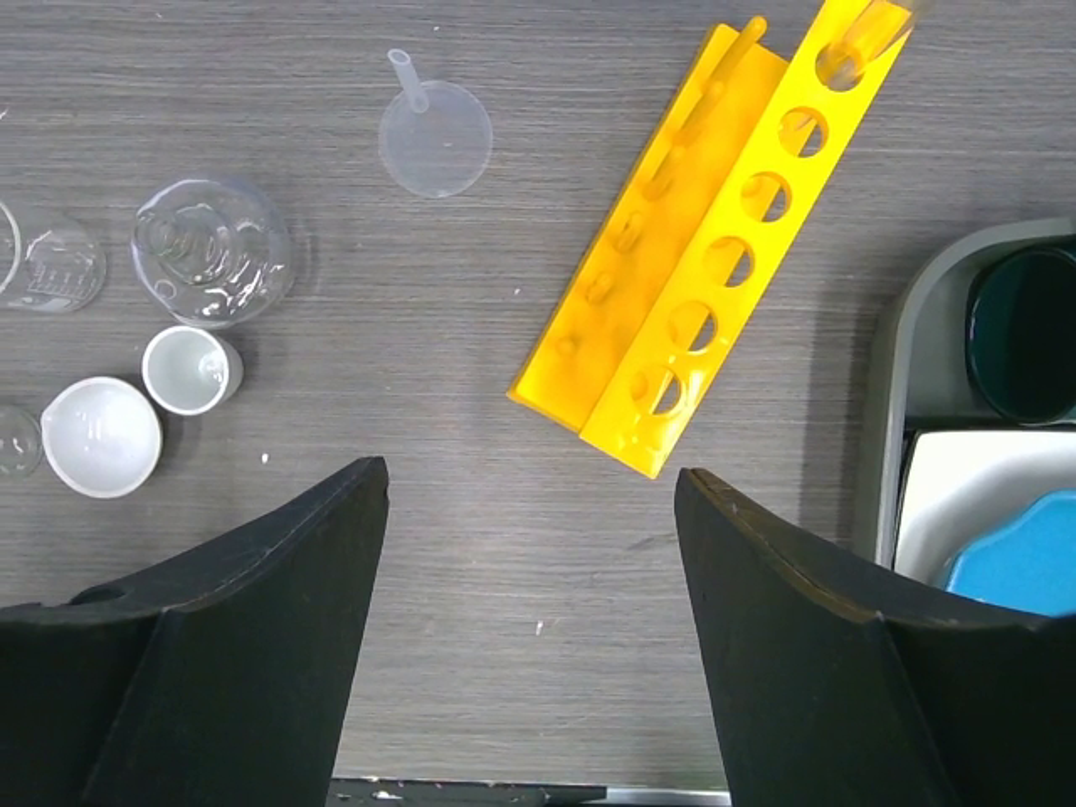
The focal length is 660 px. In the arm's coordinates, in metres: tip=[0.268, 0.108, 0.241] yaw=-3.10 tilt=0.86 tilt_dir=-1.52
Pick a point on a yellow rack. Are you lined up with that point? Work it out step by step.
Yellow rack: pixel (715, 253)
Going straight down, the gripper lands at: (541, 428)
Gap right in the picture ~ 0.075 m
Gap up in the picture ~ 0.082 m
Picture right, in the arm's axes = (cos(yaw), sin(yaw)) = (cos(-3.10), sin(-3.10)) = (-0.999, -0.042)
Picture up, in the arm's axes = (-sin(yaw), cos(yaw)) = (0.042, -0.999)
Move = gap right * picture right + gap up * picture up = 0.075 * (-0.999, -0.042) + 0.082 * (0.042, -0.999) = (-0.071, -0.085) m
New position = tip + move = (0.268, 0.108) + (-0.071, -0.085) = (0.197, 0.023) m
Distance to move = sqrt((-0.071)**2 + (-0.085)**2) = 0.111 m
Lined up (within 0.02 m)? 0.111 >= 0.02, so no
